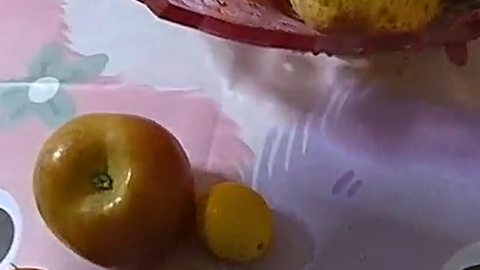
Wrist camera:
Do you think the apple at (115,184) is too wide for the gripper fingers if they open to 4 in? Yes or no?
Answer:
No.
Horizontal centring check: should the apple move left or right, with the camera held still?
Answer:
Right.
